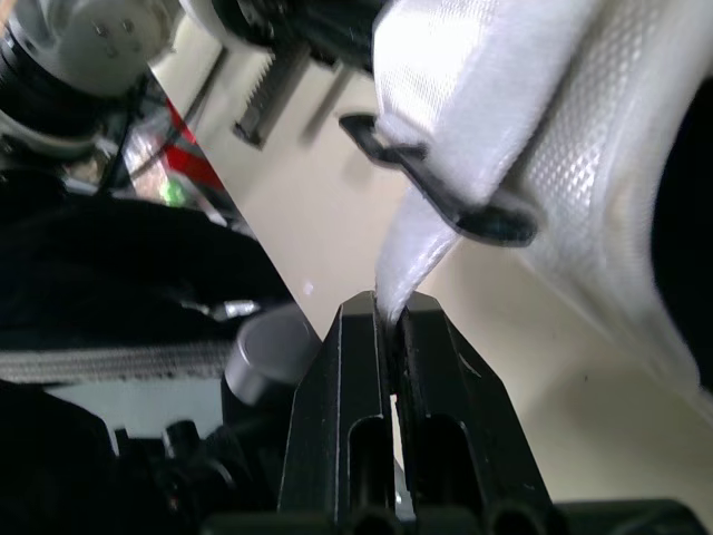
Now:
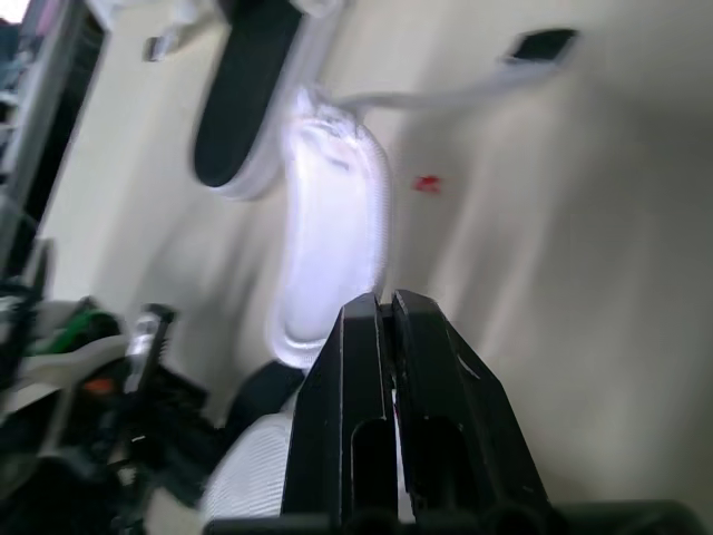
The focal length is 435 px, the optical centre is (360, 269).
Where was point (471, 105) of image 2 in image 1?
out of view
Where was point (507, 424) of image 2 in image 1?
on the gripper
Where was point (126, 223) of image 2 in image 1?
out of view
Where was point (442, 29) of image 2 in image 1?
out of view
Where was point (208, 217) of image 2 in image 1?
out of view
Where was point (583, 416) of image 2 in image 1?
out of view
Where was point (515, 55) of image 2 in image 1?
out of view
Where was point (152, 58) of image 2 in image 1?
out of view
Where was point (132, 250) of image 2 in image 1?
out of view
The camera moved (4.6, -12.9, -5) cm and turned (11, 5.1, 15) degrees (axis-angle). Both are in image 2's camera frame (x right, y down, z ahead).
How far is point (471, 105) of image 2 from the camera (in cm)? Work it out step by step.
In image 1: out of view, so can't triangulate
Depth: about 16.2 cm
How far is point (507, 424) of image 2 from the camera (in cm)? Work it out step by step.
In image 1: it moves with the camera, so can't triangulate
Depth: about 6.4 cm
